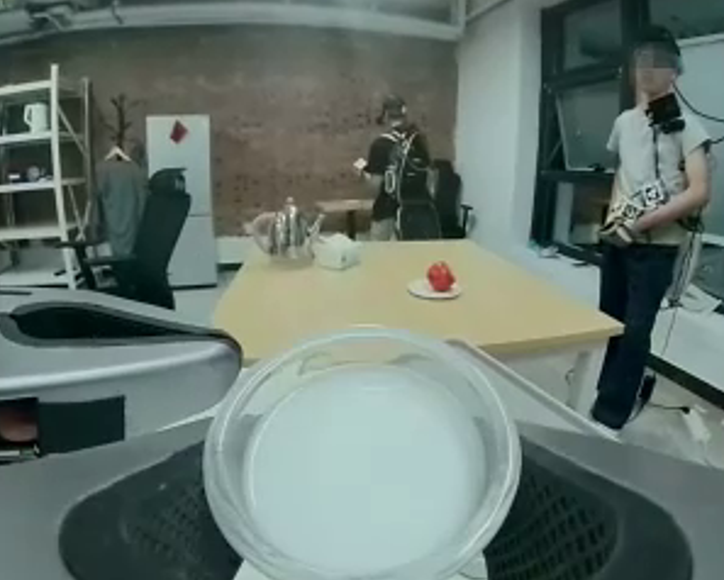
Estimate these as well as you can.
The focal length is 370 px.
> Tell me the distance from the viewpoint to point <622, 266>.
Point <622, 266> is at a depth of 4.4 ft.
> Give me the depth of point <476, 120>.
The image puts point <476, 120> at a depth of 10.9 ft.
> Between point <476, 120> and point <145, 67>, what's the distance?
Between point <476, 120> and point <145, 67>, the distance is 10.8 ft.
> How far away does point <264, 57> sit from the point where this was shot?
From where the picture was taken, point <264, 57> is about 10.0 ft away.
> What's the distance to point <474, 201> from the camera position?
The z-distance from the camera to point <474, 201> is 11.7 ft.
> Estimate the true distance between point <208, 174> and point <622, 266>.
The estimated distance from point <622, 266> to point <208, 174> is 9.5 ft.
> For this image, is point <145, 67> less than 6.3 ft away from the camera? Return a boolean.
false
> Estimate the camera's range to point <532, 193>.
The camera is separated from point <532, 193> by 9.9 ft.
